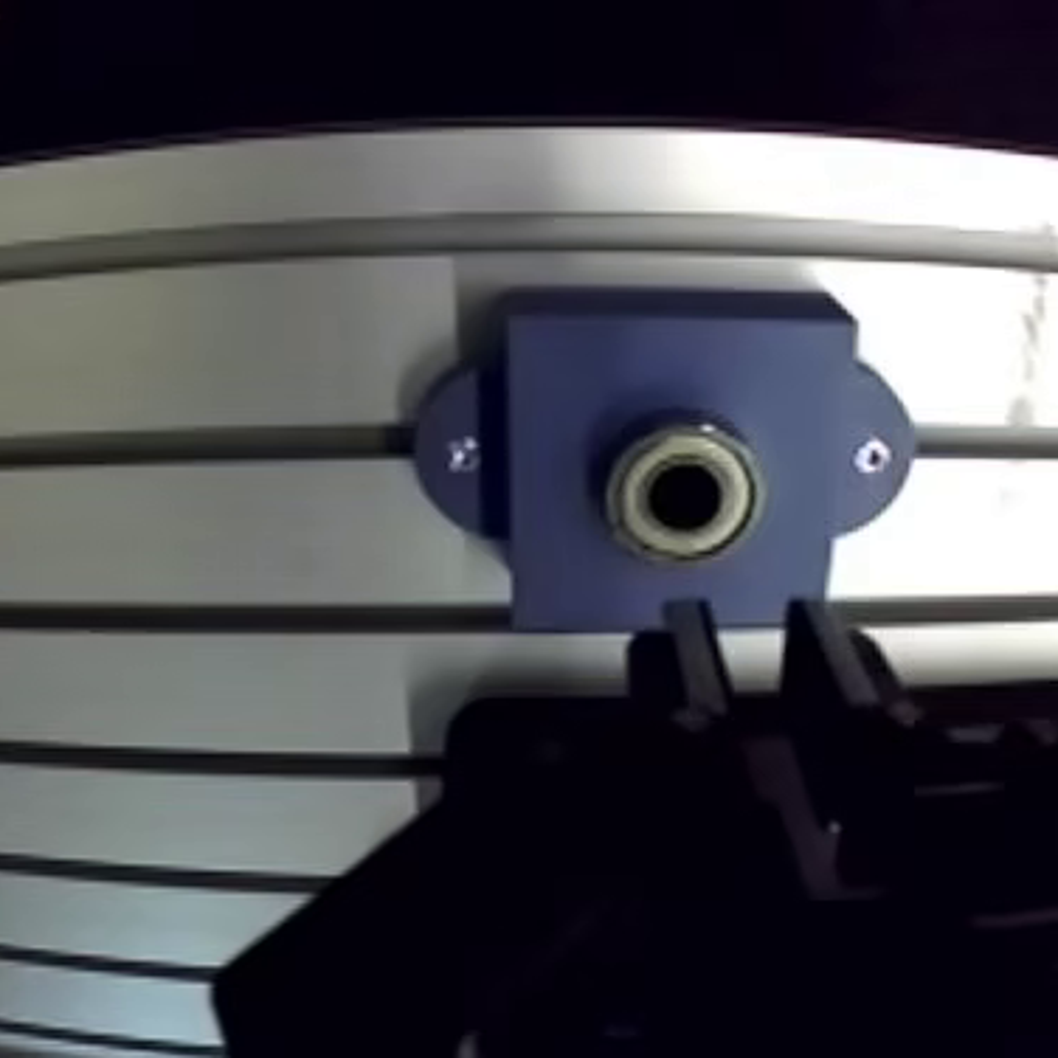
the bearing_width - 33mm
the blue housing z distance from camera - 228mm
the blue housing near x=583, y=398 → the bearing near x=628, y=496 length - 23mm
